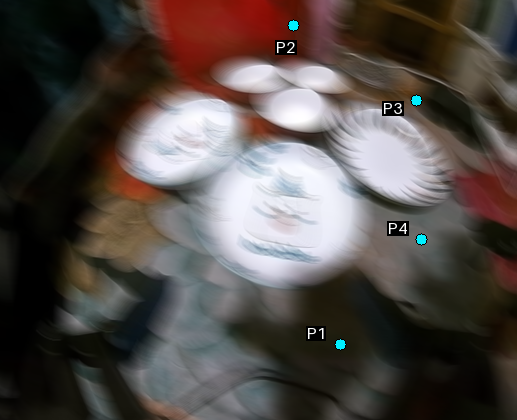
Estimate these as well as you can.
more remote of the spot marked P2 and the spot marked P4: the spot marked P2
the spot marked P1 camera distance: 0.202 m
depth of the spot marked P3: 0.404 m
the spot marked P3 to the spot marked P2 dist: 0.344 m
